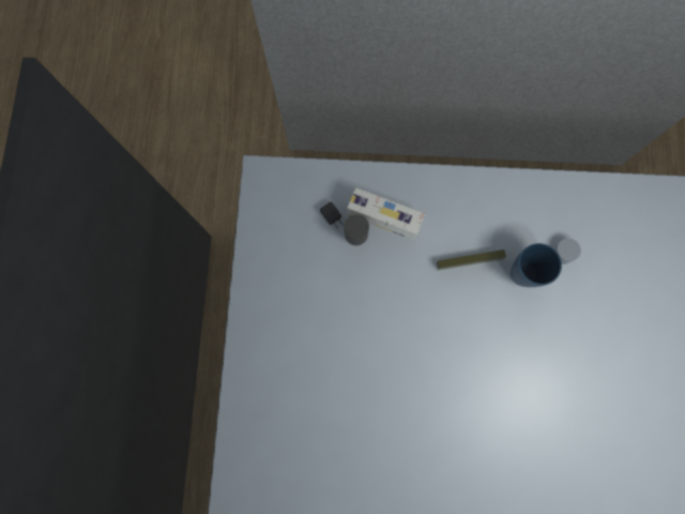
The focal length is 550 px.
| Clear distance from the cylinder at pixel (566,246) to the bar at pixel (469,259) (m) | 0.099 m |
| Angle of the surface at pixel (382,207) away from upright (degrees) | 90 deg |
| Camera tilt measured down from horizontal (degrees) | 78 deg |
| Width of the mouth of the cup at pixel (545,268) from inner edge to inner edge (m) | 0.073 m |
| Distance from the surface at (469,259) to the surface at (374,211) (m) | 0.211 m |
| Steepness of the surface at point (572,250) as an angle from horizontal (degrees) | 0 deg |
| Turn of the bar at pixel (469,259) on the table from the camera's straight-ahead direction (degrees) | 84 deg |
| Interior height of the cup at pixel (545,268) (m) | 0.097 m |
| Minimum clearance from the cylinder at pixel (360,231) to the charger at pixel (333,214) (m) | 0.007 m |
